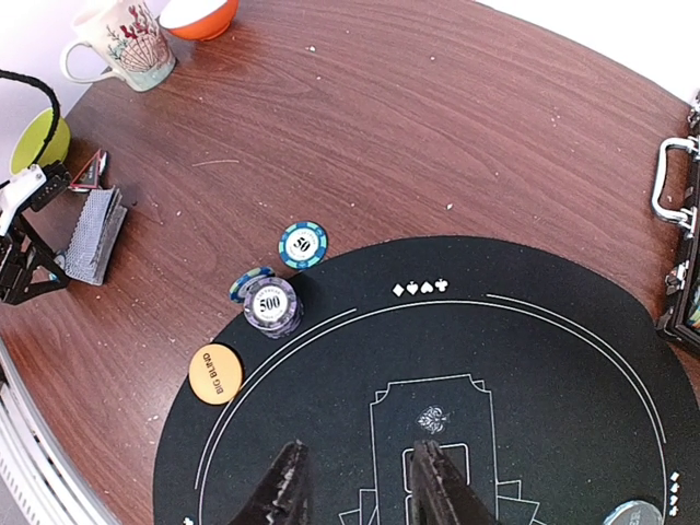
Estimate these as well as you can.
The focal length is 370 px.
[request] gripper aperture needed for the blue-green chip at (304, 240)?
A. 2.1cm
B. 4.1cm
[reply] B.
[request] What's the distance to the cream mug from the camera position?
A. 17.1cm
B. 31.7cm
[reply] B.
